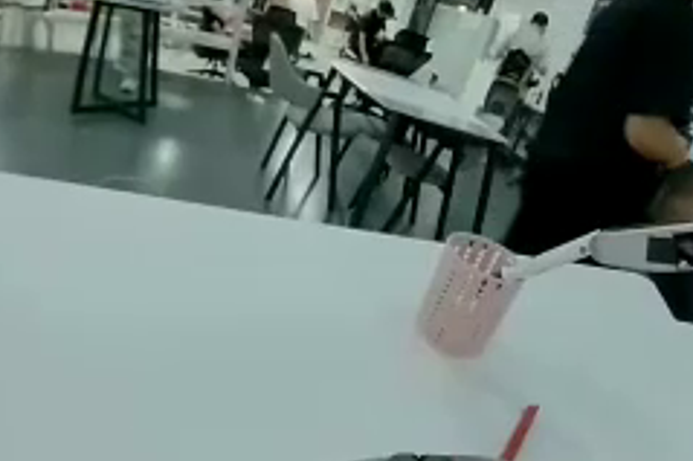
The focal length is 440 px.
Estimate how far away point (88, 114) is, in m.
2.353
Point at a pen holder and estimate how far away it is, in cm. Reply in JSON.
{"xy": [465, 302], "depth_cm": 42.2}
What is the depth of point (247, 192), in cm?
222.1
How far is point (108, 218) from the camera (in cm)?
42.2
